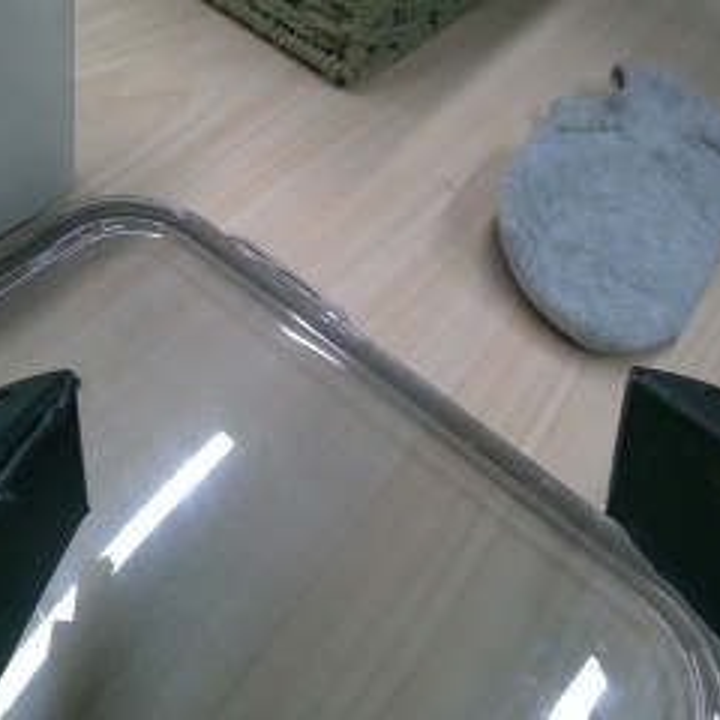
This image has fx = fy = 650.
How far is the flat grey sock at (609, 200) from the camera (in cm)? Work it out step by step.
True size ≈ 7.9 cm
Edges: (517, 150), (717, 260)
Size in the image = √((717 - 517)² + (260 - 150)²) = 228 px
Depth = focal length · true size / size in the image = 650 · 7.9 / 228 = 22.5 cm
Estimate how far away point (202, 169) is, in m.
0.20
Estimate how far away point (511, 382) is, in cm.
17.8
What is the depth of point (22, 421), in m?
0.08
